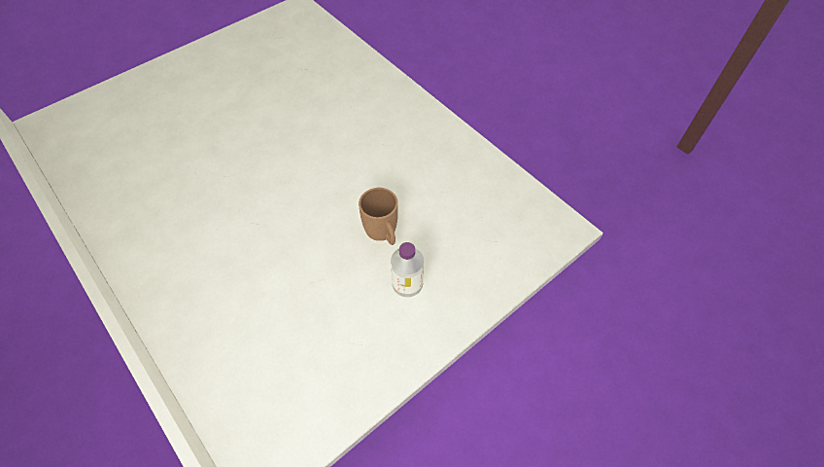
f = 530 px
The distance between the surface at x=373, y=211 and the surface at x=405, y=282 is 8.4 inches.
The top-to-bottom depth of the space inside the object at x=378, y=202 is 3.6 inches.
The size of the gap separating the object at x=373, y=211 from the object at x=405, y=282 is 1.7 inches.
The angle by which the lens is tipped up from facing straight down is 34 degrees.
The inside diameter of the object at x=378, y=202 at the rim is 2.8 inches.
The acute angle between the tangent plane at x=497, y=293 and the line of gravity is 90 degrees.
